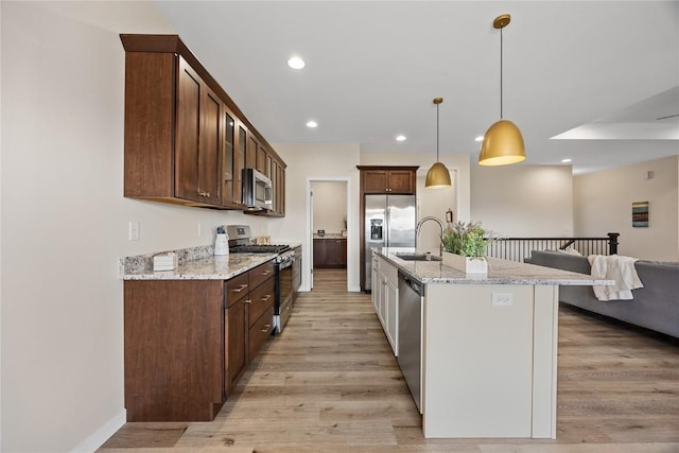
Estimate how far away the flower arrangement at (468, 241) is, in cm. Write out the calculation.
Endpoints: (442, 239), (489, 239)
True size ~ 33.4 cm
Apparent size = 489 - 442 = 47 px
Focal length ~ 290 px
Depth = focal length * true size / apparent size = 290 * 33.4 / 47 = 206.1 cm
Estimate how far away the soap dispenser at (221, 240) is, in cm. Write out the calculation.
Endpoints: (221, 225), (221, 255)
True size ~ 31.3 cm
Apparent size = 255 - 225 = 30 px
Depth = focal length * true size / apparent size = 290 * 31.3 / 30 = 302.6 cm
